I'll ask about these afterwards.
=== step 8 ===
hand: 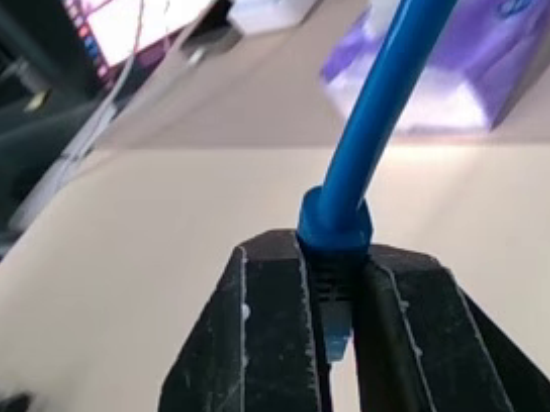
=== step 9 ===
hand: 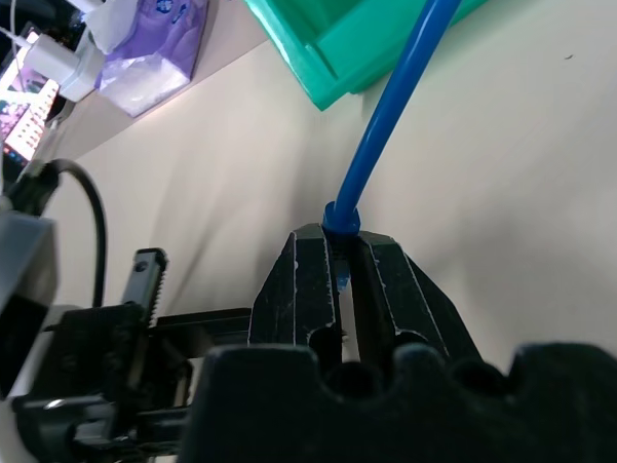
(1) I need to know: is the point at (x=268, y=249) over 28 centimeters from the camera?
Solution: nope
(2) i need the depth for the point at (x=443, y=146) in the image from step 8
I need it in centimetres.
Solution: 41.1 centimeters
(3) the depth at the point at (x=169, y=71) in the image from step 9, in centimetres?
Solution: 36.4 centimeters
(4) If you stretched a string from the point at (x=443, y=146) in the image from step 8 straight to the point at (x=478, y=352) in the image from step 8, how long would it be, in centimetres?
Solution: 34.4 centimeters
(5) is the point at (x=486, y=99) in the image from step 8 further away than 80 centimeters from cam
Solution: nope
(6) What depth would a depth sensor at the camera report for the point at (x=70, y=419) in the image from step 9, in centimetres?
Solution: 11.9 centimeters
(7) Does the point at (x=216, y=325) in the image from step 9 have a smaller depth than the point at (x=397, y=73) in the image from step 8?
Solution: nope
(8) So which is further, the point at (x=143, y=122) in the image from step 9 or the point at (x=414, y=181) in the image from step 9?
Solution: the point at (x=143, y=122) in the image from step 9
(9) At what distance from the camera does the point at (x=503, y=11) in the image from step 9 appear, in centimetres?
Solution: 17.8 centimeters
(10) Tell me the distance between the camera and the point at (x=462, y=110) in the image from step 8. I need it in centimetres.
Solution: 39.2 centimeters
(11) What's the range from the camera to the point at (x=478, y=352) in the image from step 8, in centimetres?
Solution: 7.6 centimeters
